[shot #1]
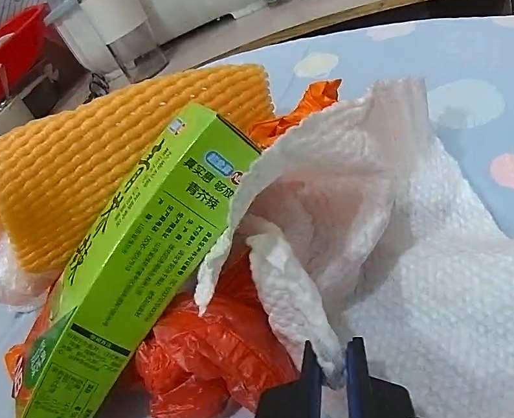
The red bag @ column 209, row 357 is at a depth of 0.120 m.
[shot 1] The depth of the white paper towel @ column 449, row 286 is 0.135 m.
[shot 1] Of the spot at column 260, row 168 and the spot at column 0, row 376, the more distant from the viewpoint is the spot at column 0, row 376.
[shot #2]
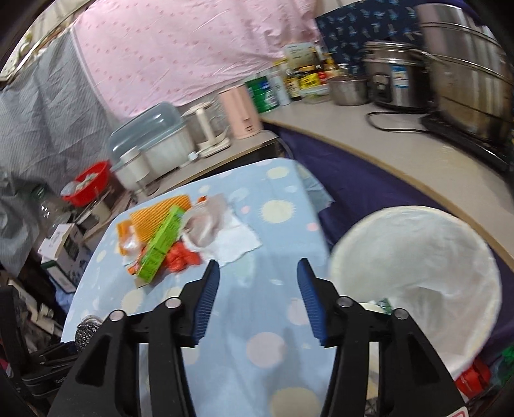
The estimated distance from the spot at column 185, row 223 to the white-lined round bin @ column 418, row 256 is 0.422 m.
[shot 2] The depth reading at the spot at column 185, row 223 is 0.325 m.
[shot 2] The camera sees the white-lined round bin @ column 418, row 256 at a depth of 0.270 m.
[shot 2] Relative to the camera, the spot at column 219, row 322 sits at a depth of 0.238 m.
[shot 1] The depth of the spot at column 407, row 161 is 0.156 m.
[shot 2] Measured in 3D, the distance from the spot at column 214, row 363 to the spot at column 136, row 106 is 1.063 m.
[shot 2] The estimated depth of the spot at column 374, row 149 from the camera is 0.363 m.
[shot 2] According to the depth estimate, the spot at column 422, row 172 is 0.264 m from the camera.
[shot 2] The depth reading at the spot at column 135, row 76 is 0.649 m.
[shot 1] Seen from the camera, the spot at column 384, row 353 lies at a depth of 0.130 m.
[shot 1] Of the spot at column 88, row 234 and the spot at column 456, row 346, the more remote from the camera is the spot at column 88, row 234.
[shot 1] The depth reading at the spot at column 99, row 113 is 0.151 m.
